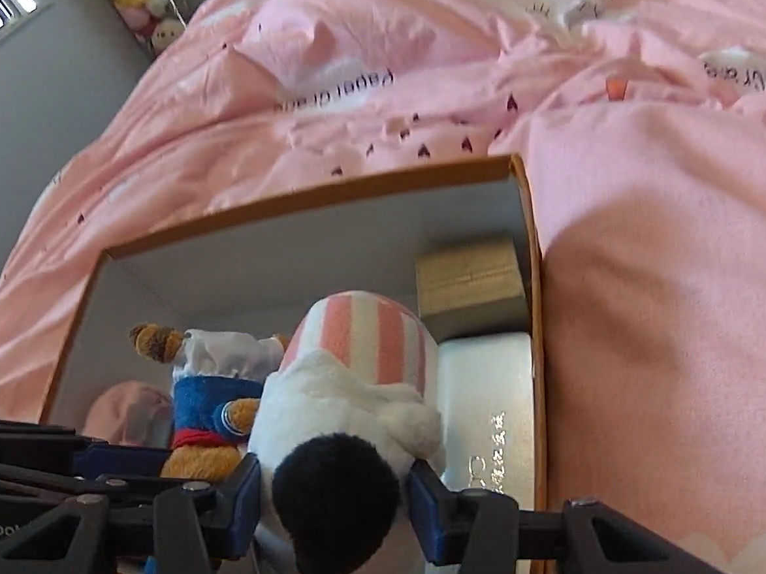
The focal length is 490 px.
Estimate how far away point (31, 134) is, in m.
1.34
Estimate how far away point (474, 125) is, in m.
0.38
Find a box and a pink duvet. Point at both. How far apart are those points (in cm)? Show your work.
Box: at (470, 286), depth: about 25.4 cm
Pink duvet: at (673, 76), depth: about 32.3 cm
Offset across the image: about 33.2 cm
Depth offset = 32.3 - 25.4 = 6.9 cm
Straight-line distance = sqrt(offset across the image^2 + depth offset^2) = sqrt(33.2^2 + 6.9^2) = 33.9 cm
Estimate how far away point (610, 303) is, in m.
0.20
